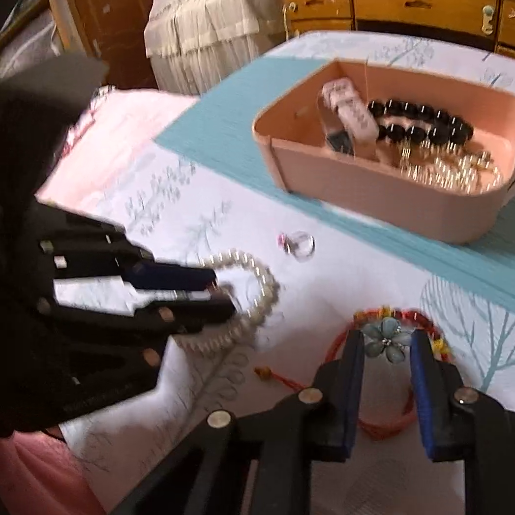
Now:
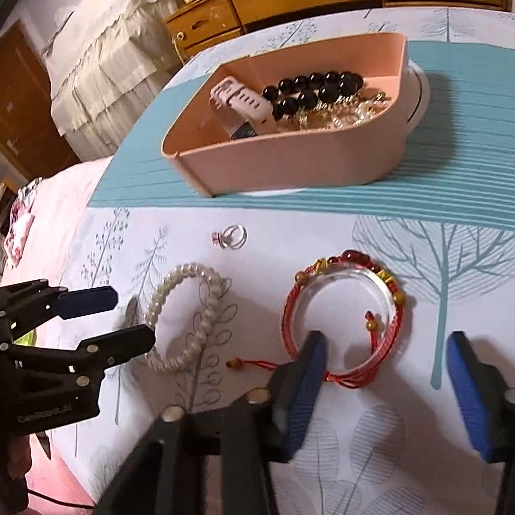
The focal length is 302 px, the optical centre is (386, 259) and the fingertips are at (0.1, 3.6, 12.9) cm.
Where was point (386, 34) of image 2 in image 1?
[509, 94]
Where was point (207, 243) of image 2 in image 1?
[270, 239]
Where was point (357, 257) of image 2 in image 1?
[422, 320]
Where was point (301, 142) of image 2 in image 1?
[404, 187]
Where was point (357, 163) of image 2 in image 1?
[448, 223]
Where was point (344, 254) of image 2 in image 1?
[410, 312]
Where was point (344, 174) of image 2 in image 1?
[432, 228]
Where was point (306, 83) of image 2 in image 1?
[414, 113]
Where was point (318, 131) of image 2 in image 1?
[425, 181]
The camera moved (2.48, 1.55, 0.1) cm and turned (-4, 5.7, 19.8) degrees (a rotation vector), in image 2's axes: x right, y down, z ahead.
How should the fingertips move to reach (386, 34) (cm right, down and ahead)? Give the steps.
Same point in image 1: (509, 94)
Lens distortion: too large to triangulate
Depth ≈ 18.9 cm
Right of the camera ≈ 0.0 cm
Down from the camera ≈ -17.8 cm
From the fingertips = (right, down, depth) - fingertips = (0.0, -17.8, 18.9) - (0.1, 3.6, 12.9) = (-0.1, -21.4, 6.0) cm
Is that point where the fingertips would close? no
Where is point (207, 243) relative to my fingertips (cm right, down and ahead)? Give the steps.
Same point in image 1: (270, 239)
Lens distortion: too large to triangulate
Depth ≈ 17.9 cm
Right of the camera ≈ -12.1 cm
Down from the camera ≈ -1.1 cm
From the fingertips = (right, down, depth) - fingertips = (-12.1, -1.1, 17.9) - (0.1, 3.6, 12.9) = (-12.2, -4.7, 5.0) cm
Is that point where the fingertips would close? no
